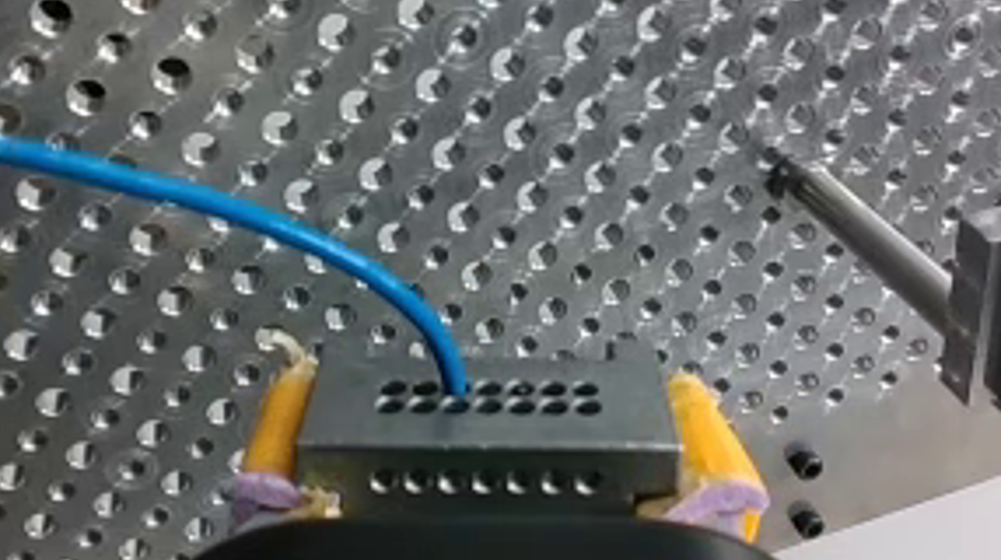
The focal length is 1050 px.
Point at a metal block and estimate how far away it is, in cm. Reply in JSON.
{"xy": [551, 442], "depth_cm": 11.1}
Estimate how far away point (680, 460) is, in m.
0.112
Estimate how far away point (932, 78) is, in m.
0.306
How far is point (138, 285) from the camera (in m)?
0.276
